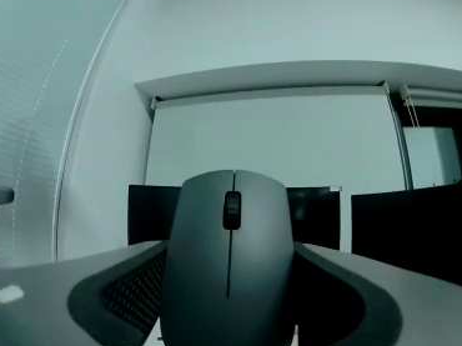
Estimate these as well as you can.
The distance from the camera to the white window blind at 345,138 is 77.1 centimetres.
